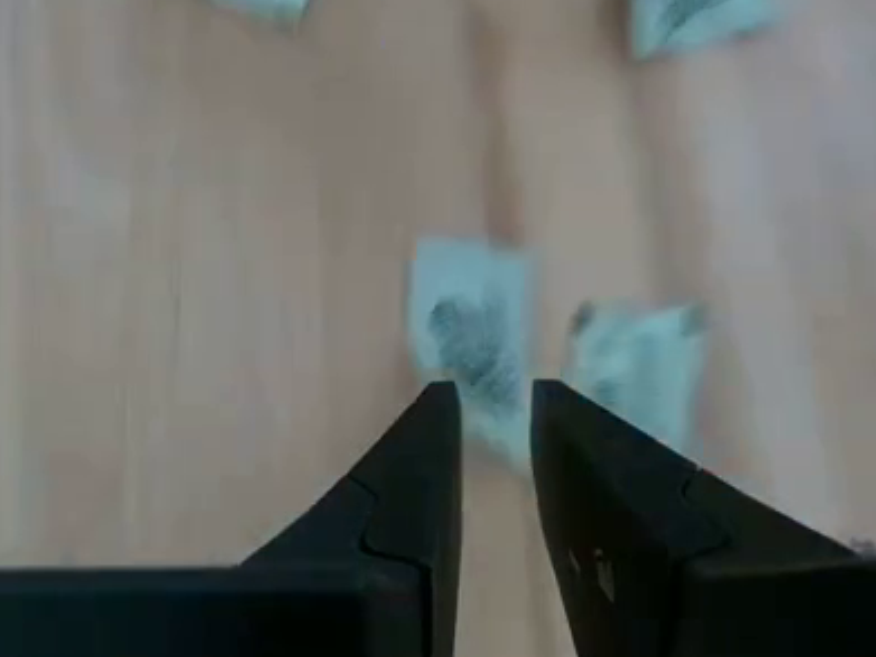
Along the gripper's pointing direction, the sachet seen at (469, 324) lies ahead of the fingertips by 8 centimetres.
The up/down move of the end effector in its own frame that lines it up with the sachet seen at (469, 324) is 2 centimetres down.
